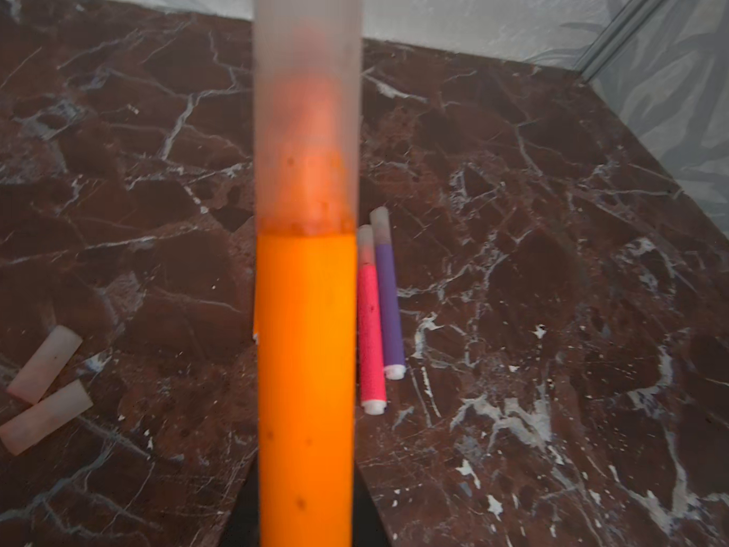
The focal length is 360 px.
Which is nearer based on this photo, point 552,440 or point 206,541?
point 206,541

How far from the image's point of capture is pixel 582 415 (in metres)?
0.305

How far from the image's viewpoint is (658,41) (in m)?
0.657

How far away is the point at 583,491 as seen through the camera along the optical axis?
0.272 metres

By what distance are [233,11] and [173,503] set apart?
48.4cm

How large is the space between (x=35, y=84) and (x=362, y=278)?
0.299 metres

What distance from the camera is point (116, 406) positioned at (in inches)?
6.88

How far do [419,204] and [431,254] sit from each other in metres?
0.053

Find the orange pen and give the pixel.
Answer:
[304, 388]

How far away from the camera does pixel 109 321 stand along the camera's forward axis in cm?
19.1

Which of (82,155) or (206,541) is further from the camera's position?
(82,155)

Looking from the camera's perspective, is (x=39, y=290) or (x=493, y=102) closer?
(x=39, y=290)

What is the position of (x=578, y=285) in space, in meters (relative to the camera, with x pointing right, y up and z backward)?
(0.202, -0.010, -0.385)

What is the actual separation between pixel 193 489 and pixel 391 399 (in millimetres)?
128

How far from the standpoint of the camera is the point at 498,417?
27.3 centimetres

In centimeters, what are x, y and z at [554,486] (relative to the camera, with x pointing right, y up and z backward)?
(12.2, -13.2, -26.5)

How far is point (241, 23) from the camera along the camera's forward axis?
38.6 centimetres

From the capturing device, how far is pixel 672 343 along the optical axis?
1.297ft
